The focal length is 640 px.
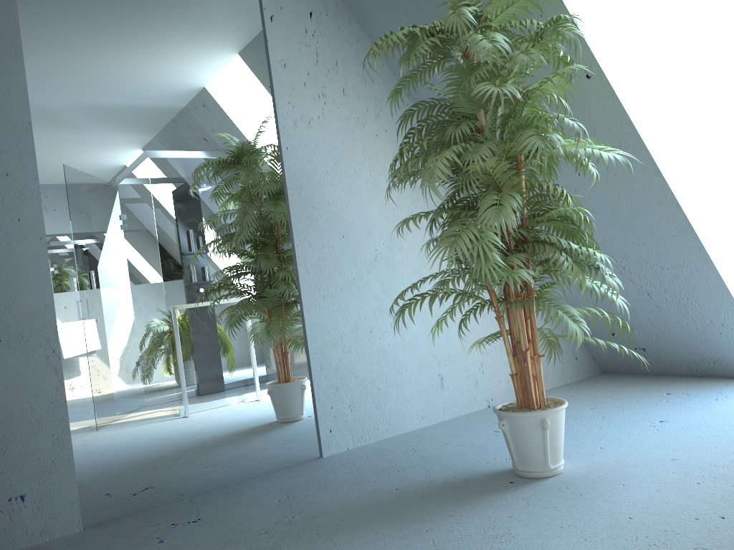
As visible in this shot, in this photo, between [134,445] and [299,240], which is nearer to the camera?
[134,445]

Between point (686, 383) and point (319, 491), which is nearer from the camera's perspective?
point (319, 491)

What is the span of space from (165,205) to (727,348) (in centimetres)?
306

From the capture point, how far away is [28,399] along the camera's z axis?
244cm

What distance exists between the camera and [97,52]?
272 centimetres

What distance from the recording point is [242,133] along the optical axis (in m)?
3.06

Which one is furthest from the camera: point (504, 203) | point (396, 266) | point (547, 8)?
point (396, 266)

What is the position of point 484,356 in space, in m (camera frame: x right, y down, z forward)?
(0.70, 0.48, 3.77)

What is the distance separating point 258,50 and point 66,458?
80.7 inches

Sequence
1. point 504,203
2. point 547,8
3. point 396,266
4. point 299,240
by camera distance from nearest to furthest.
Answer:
1. point 504,203
2. point 547,8
3. point 299,240
4. point 396,266

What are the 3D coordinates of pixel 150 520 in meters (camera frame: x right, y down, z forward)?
(-0.85, 0.97, 2.50)

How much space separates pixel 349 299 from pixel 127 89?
1.44 metres

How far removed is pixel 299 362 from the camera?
123 inches

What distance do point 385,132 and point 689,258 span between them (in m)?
1.72

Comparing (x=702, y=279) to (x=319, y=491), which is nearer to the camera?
(x=319, y=491)

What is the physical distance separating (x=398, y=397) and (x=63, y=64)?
223 centimetres

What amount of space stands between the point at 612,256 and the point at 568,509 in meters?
1.88

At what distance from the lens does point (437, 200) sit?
3.68 m

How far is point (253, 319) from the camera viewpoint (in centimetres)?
300

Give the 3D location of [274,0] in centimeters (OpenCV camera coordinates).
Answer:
(-47, -139, 320)

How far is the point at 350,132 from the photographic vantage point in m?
3.39

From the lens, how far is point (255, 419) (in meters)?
2.96

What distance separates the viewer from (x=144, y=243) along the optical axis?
2.75m
